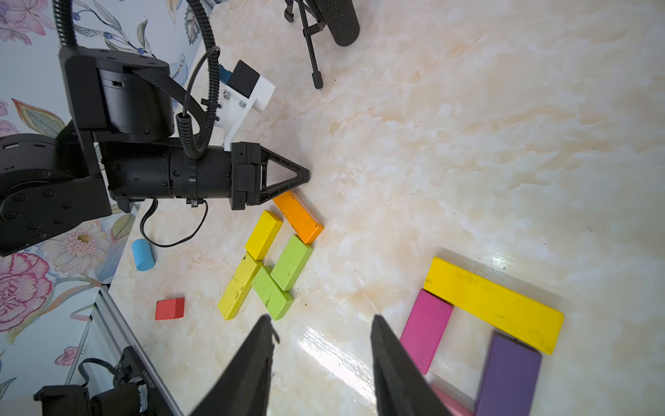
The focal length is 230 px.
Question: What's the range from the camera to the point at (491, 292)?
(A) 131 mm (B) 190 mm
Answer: B

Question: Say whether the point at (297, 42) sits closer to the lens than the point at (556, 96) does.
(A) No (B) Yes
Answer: A

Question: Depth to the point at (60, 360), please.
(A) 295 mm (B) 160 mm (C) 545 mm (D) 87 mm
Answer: C

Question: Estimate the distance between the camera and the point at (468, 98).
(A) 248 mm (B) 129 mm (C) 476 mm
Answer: A

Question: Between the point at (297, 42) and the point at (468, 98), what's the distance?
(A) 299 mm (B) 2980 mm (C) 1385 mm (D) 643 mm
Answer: A

